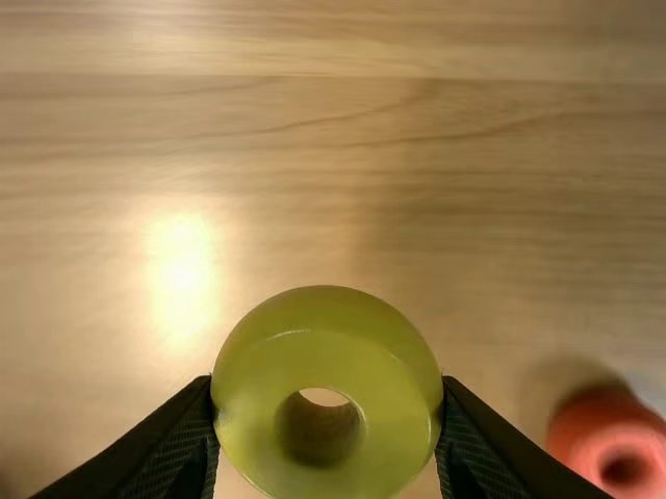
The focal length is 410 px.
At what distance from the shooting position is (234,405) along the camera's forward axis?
3.28 inches

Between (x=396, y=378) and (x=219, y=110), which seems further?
(x=219, y=110)

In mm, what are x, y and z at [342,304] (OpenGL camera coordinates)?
(3, -11, -85)

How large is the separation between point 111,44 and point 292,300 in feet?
0.384

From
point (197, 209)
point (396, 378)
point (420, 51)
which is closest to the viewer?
point (396, 378)

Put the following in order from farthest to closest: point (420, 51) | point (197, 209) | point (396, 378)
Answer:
point (197, 209)
point (420, 51)
point (396, 378)

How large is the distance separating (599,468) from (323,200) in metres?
0.139

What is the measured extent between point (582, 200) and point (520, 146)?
0.029 m

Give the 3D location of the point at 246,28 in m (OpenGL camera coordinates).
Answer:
(-0.026, 0.074, -0.132)

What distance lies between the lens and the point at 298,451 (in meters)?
0.086

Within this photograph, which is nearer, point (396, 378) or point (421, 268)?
point (396, 378)

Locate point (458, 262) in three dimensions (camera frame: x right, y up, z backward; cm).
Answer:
(4.8, -0.4, -14.7)

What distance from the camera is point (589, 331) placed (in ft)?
0.491

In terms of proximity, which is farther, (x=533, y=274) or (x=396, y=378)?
(x=533, y=274)

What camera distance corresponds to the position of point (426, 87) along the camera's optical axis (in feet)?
0.434

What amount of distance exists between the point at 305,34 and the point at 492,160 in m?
0.075

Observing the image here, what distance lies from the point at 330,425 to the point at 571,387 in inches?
4.48

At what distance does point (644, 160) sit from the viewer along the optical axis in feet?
0.433

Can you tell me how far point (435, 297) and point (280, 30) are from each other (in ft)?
0.354

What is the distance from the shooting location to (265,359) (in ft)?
0.262

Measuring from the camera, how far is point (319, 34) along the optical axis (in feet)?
0.429

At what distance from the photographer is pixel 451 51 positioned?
129 millimetres

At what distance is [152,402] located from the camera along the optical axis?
6.99 inches
